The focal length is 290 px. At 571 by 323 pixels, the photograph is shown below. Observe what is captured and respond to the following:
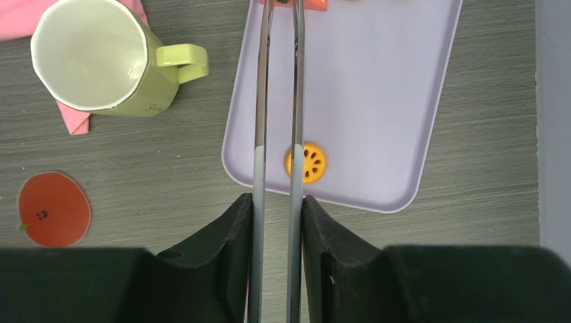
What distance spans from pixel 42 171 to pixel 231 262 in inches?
13.92

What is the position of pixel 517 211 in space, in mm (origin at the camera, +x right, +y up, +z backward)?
(281, -56, -344)

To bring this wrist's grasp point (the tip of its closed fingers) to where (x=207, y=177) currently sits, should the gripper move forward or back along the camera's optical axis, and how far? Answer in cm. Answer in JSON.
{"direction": "forward", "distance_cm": 17.9}

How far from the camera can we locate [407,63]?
0.323 m

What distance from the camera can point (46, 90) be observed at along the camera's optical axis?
1.035 feet

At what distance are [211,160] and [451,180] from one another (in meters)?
0.278

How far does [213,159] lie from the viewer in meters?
0.327

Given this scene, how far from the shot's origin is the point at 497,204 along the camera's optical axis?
342mm

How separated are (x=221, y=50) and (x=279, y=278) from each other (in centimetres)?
26.7

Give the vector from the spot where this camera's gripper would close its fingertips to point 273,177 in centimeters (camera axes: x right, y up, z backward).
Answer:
(-0.6, 0.4, -17.8)

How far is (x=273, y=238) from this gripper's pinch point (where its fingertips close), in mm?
199

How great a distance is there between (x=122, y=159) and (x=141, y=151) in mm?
24

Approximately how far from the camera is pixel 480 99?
1.089 feet

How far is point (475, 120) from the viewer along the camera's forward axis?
0.334 m

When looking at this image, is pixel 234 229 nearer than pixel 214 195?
Yes

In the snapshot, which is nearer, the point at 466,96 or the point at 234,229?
the point at 234,229

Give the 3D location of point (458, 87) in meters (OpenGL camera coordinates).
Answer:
(0.202, 0.089, -0.330)

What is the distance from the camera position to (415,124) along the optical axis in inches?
12.94

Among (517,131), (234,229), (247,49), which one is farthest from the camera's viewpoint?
(517,131)

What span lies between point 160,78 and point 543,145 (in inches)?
16.59

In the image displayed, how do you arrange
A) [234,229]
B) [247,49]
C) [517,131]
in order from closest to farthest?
[234,229], [247,49], [517,131]

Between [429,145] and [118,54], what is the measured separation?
1.138 feet

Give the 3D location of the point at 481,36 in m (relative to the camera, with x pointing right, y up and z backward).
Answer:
(0.226, 0.147, -0.327)

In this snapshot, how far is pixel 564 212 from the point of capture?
325 mm

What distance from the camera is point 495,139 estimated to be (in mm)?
336

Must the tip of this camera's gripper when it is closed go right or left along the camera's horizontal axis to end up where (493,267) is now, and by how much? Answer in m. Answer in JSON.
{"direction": "right", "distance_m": 0.027}

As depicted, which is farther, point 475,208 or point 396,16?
point 475,208
